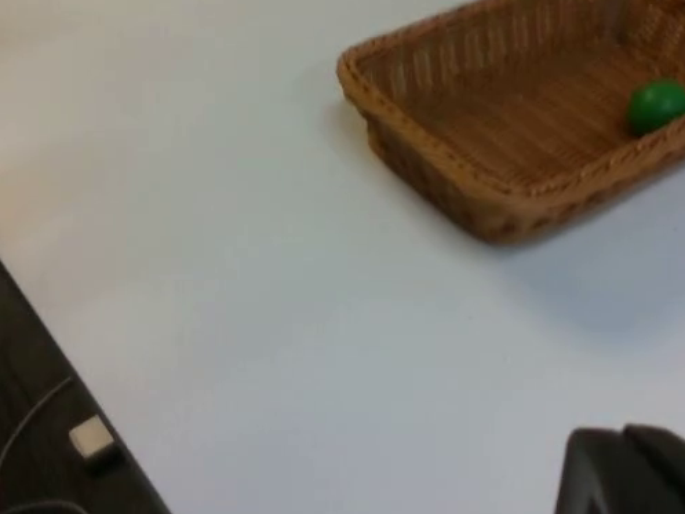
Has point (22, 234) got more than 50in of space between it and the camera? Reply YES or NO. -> NO
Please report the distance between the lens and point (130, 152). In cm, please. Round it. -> It's about 61cm away.
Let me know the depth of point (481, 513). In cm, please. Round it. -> 43cm from the camera.
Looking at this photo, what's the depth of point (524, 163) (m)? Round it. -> Approximately 0.60m.
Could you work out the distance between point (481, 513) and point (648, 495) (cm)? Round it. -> That's roughly 35cm.
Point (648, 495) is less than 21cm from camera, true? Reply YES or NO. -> YES
